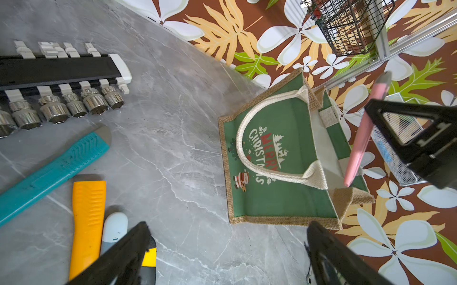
lateral offset of the teal cutter from the gripper fingers?
=> 216 millimetres to the left
From this vantage point, how far off is the teal cutter?
=> 199 millimetres
Are my finger tips less than 300 millimetres off from the art knife?
=> yes
